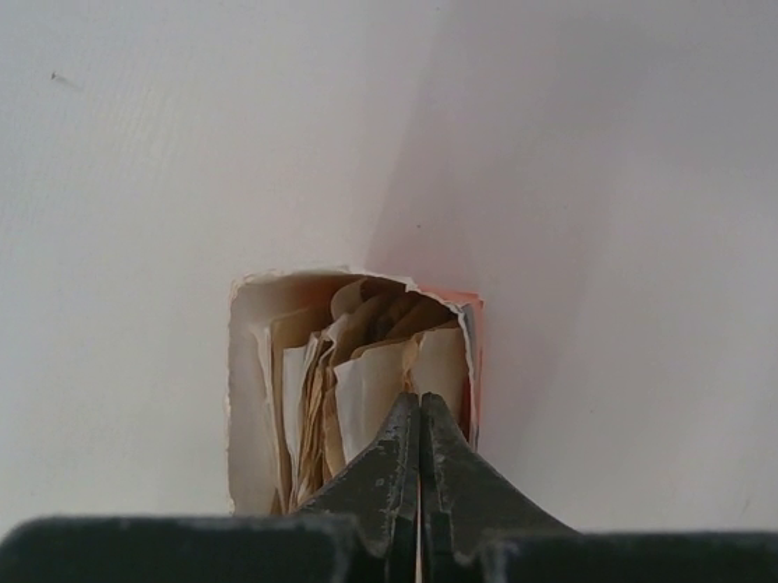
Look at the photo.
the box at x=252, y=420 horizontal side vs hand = Left
